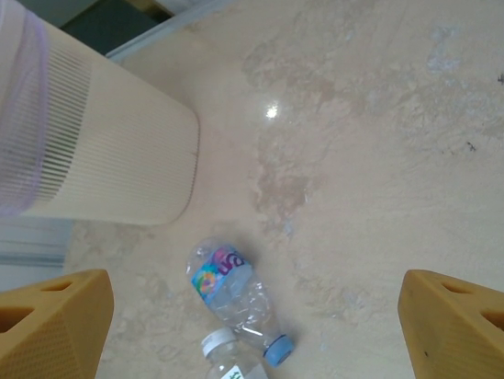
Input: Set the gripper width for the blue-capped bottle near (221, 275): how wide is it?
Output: 6.2 cm
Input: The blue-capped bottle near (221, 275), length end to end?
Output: 16.5 cm
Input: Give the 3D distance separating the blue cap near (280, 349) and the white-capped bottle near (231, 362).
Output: 6.1 cm
